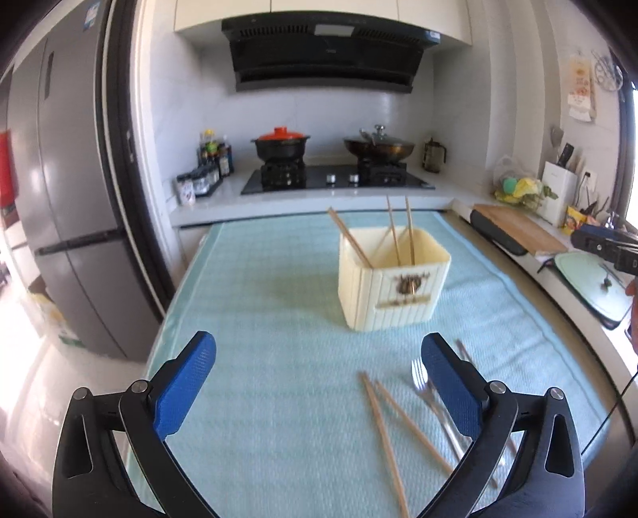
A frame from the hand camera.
Pick the nearer of the blue mat seen at (259, 318) and the cream holder seen at (393, 287). -> cream holder
Estimate the real-world distance between the cream holder seen at (393, 287) and the blue mat seen at (259, 318). Use metres. -> 0.233
How far does the spot at pixel (490, 298) lie from the point of view of this shot? Use metres. -> 0.437
The spot at pixel (199, 167) is how far from the camera? Use metres. -> 0.911
Estimate depth: the spot at pixel (295, 86). Use metres. -> 1.004
How far back from the lens is the spot at pixel (125, 304)? Use metres. -> 0.824
